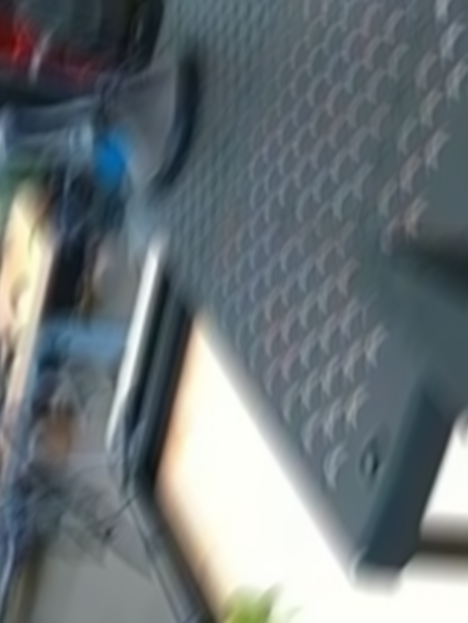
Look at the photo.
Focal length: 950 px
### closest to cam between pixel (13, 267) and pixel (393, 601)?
pixel (393, 601)

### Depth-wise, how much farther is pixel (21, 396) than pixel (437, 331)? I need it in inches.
79.3

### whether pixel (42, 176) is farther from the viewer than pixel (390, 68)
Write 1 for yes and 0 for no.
1

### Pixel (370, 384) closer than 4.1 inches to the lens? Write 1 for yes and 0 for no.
0

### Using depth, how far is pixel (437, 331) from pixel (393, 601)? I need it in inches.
15.6

